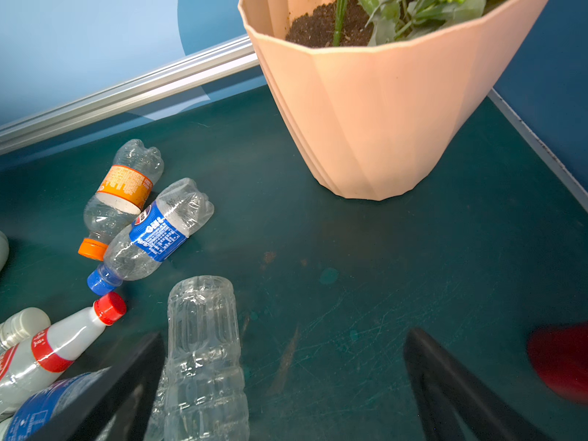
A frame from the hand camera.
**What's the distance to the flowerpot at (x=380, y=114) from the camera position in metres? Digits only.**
0.153

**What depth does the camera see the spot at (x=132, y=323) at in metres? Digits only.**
0.281

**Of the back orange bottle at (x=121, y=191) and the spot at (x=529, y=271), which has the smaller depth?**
spot at (x=529, y=271)

